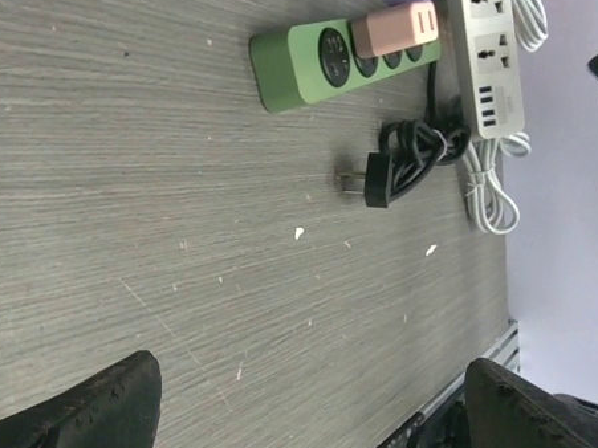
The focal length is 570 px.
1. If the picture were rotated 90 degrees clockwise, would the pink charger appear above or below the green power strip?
Below
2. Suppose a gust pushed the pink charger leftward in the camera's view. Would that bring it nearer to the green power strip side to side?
Yes
